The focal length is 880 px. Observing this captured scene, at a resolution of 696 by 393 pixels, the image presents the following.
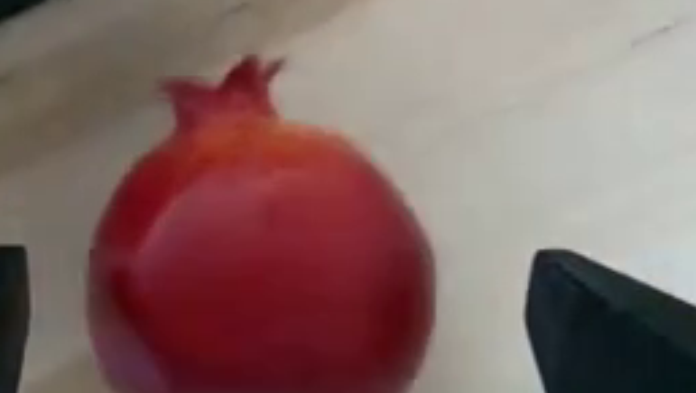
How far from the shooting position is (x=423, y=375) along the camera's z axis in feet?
0.48

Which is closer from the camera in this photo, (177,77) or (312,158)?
(312,158)

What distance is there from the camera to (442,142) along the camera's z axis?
15.3 centimetres

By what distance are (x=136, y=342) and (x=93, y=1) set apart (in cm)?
6.5

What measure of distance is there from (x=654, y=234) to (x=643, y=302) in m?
0.07

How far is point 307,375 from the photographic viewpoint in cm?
10.5

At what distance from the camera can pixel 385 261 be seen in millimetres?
109

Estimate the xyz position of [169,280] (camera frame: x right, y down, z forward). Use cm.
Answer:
(-2.1, 1.0, 10.1)

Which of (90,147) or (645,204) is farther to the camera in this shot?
(645,204)

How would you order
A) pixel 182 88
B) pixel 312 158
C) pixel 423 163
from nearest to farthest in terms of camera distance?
pixel 312 158, pixel 182 88, pixel 423 163

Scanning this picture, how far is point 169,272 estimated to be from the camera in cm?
10.1

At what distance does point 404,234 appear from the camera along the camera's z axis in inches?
4.42

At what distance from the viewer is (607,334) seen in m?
0.10

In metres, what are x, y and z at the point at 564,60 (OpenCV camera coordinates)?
(0.037, -0.024, 0.161)

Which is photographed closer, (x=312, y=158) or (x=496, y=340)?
(x=312, y=158)

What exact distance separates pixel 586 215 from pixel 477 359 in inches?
1.22

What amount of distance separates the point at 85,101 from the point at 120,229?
4.3 cm

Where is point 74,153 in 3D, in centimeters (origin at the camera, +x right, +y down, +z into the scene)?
(-4.4, -0.7, 13.7)

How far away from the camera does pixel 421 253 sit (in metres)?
0.12

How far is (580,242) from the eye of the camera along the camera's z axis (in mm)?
157

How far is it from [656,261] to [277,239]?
0.270 feet

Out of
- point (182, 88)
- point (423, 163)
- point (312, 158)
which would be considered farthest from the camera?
point (423, 163)

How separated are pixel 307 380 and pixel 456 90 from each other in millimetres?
68
